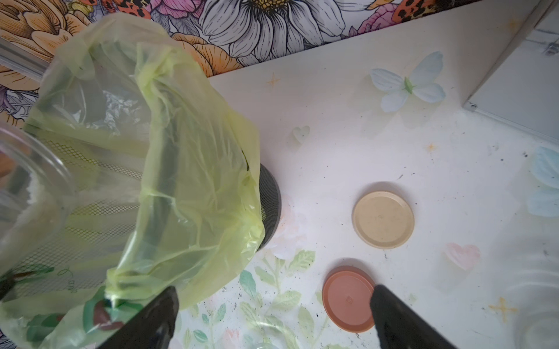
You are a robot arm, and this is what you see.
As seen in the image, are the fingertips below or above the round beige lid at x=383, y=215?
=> below
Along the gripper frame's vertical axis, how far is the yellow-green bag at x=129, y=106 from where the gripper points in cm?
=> up by 6.2 cm
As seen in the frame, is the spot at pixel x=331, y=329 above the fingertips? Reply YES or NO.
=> NO
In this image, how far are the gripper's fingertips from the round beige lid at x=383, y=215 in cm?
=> about 25.6 cm
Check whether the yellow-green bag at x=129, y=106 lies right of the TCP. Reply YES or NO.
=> NO
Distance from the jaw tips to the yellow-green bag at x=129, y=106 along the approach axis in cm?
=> about 16.1 cm
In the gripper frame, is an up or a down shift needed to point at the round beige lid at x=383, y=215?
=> down
